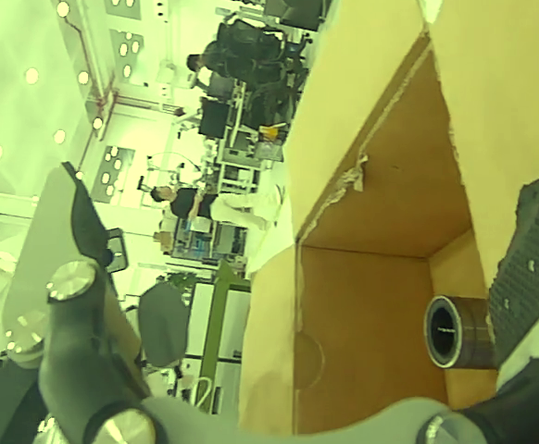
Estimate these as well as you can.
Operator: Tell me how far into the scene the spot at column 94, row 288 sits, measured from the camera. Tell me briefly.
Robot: 8.9cm, roughly.
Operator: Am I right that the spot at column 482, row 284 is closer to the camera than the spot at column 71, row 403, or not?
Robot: no
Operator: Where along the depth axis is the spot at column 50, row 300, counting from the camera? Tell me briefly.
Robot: Looks like 8.8cm.
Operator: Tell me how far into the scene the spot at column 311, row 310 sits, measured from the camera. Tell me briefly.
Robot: Around 46.6cm.
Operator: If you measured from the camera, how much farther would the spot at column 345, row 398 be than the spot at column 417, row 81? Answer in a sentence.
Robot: Depth difference is 21.6cm.
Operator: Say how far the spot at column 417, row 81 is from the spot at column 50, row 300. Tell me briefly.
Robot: Around 20.6cm, point to point.
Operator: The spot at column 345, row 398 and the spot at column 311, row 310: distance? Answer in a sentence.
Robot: I'd say 8.6cm.
